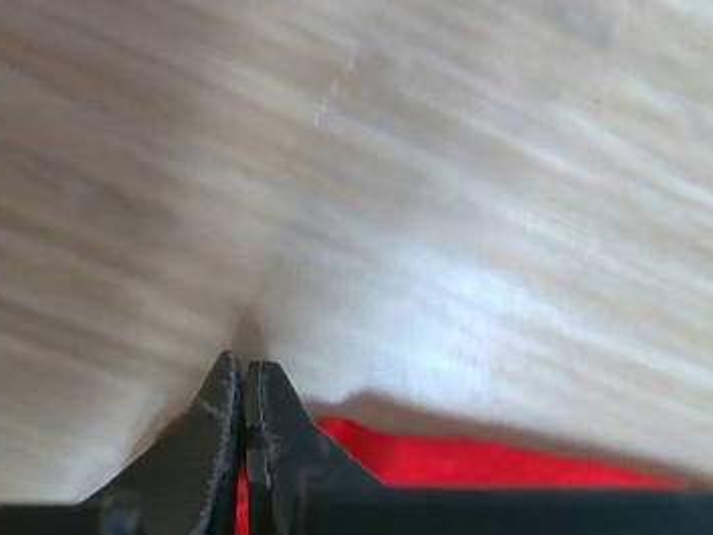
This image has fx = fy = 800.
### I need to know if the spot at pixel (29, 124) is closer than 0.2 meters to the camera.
Yes

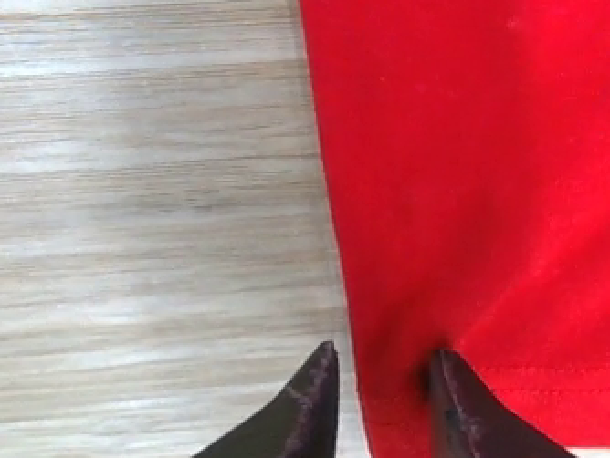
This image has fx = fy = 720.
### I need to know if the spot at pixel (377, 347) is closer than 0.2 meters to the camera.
Yes

